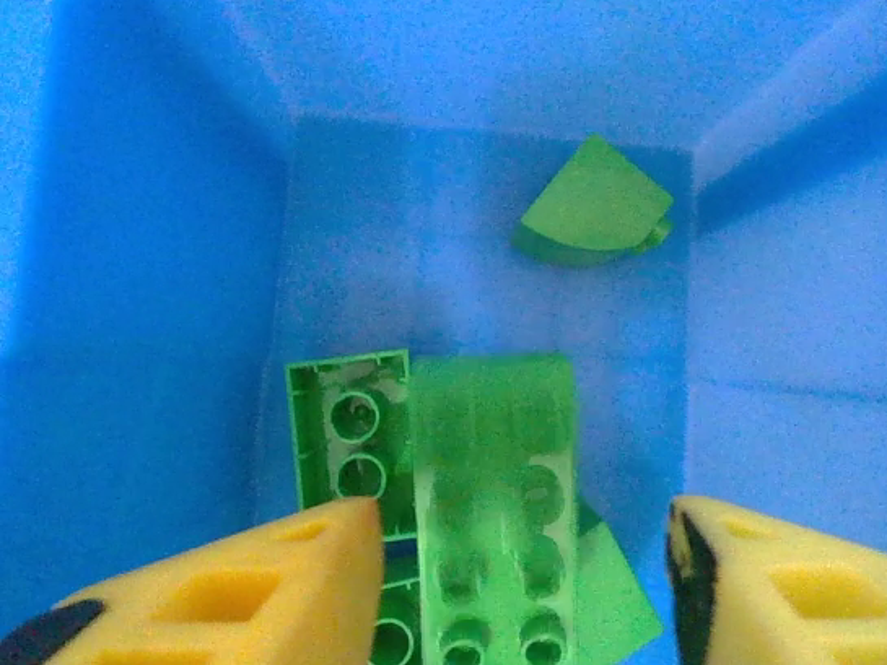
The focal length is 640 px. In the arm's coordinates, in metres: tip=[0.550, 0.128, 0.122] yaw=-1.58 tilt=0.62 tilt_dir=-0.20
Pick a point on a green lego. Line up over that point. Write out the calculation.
Green lego: pixel (602, 210)
Spot straight below the gripper: (478, 459)
Gap right in the picture: about 0.031 m
Gap up in the picture: about 0.067 m
Picture right, in the arm's axes = (cos(yaw), sin(yaw)) = (cos(-1.58), sin(-1.58)) = (-0.009, -1.000)
Picture up, in the arm's axes = (-sin(yaw), cos(yaw)) = (1.000, -0.009)
Move = gap right * picture right + gap up * picture up = 0.031 * (-0.009, -1.000) + 0.067 * (1.000, -0.009) = (0.067, -0.032) m
Goal = tip + move = (0.550, 0.128) + (0.067, -0.032) = (0.617, 0.096) m
Length of the move = sqrt(0.067^2 + (-0.032)^2) = 0.074 m
Lined up before the move (within 0.02 m)? 0.074 >= 0.02, so no
